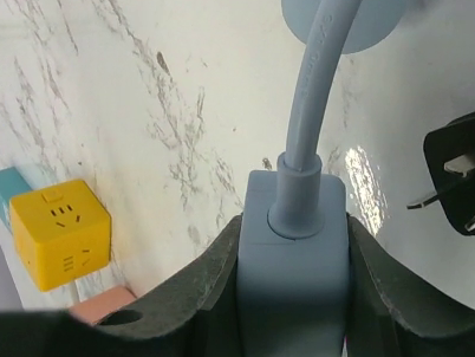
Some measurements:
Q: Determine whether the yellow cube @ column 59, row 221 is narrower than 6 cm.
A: No.
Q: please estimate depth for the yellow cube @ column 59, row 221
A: 0.363 m.
